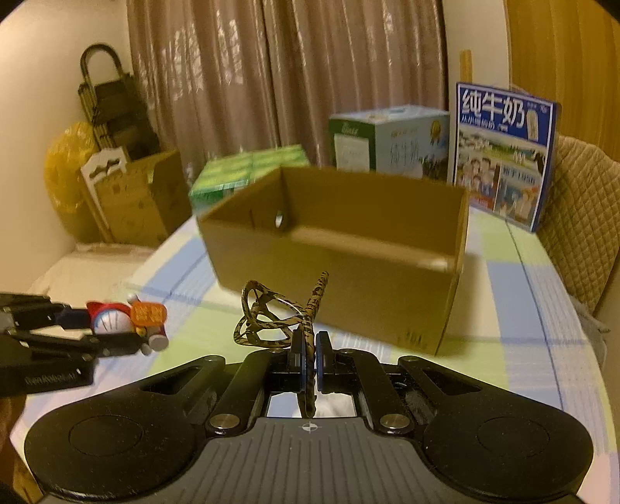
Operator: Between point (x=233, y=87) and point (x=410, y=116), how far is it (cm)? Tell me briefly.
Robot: ~128.7 cm
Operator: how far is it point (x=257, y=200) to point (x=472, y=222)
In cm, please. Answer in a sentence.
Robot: It's about 42.9 cm.
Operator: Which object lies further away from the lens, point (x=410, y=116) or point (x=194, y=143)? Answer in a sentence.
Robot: Point (x=194, y=143) is the more distant one.
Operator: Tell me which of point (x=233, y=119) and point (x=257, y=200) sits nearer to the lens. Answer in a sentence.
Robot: That's point (x=257, y=200).
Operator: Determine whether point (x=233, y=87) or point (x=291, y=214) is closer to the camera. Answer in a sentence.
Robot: The closer one is point (x=291, y=214).
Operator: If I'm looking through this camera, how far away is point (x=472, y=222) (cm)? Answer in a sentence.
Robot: I'd estimate 52.9 cm.
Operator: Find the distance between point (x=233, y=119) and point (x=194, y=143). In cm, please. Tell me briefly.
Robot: Roughly 33.1 cm in a straight line.
